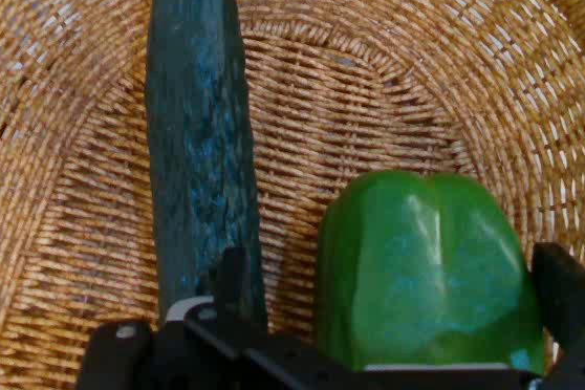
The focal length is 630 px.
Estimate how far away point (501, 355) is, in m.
0.179
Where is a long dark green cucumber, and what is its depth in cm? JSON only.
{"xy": [199, 113], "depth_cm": 19.8}
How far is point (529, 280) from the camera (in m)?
0.188
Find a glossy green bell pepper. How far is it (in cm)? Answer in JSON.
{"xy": [424, 271], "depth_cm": 18.8}
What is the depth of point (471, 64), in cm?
26.4
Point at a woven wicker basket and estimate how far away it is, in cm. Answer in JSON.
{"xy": [47, 165], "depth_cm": 25.0}
